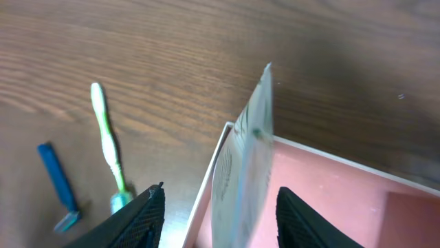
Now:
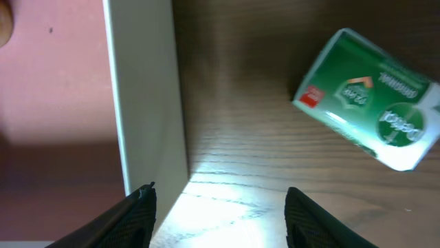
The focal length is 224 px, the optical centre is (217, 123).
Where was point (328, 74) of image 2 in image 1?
out of view
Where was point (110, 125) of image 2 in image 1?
out of view
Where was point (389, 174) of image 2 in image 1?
out of view
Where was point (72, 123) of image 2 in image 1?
out of view
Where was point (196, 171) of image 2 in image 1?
out of view
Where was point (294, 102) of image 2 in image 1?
out of view
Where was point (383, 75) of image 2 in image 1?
out of view
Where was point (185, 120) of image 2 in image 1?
out of view
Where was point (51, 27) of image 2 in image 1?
hidden
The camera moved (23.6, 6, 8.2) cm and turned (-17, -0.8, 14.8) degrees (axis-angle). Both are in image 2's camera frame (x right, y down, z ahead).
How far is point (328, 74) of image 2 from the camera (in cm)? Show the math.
Same point in image 1: out of view, so can't triangulate
Depth by eye ≈ 13.9 cm
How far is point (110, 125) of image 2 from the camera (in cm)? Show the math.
Same point in image 1: out of view, so can't triangulate
Depth by eye ≈ 18.8 cm
